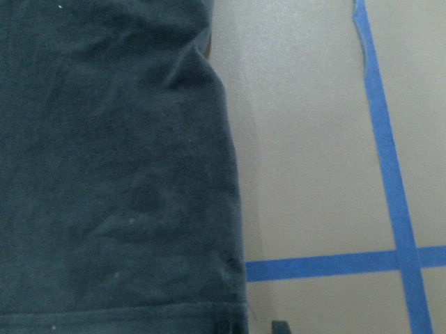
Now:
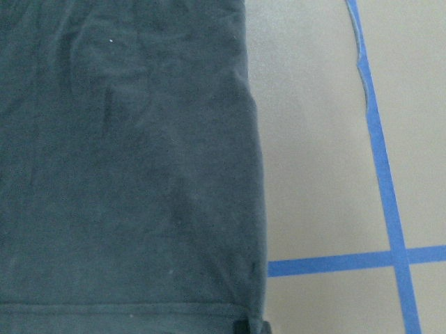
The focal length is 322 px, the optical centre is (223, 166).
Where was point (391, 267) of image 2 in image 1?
[399, 271]
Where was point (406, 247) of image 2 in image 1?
[417, 245]
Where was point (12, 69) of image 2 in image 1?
out of view
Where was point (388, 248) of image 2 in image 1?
[393, 246]
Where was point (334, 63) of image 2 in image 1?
[324, 18]
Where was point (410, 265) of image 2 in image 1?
[423, 269]
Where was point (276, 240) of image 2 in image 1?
[248, 236]
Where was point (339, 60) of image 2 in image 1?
[330, 14]
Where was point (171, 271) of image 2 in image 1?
[119, 273]
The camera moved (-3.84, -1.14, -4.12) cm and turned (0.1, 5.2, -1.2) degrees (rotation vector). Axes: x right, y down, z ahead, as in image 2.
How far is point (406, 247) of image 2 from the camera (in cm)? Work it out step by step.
Same point in image 1: (417, 245)
Lens distortion: small
Corrected for the turn = (417, 245) rotated by (-0.1, -5.2, 1.2) degrees = (378, 245)
Parallax in x = 378 - 406 = -28 px
Pixels from centre = 378 - 223 = 155 px
Depth = (focal length · move right - pixels from centre · move ahead) / parallax = (322 · (-3.84) - 155 · (-4.12)) / (-28) = (-1236.48 - (-638.6)) / (-28) = -597.88 / (-28) = 21.4 cm
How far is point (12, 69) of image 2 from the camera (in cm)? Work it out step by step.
Same point in image 1: out of view, so can't triangulate
Estimated depth ≈ 23.9 cm
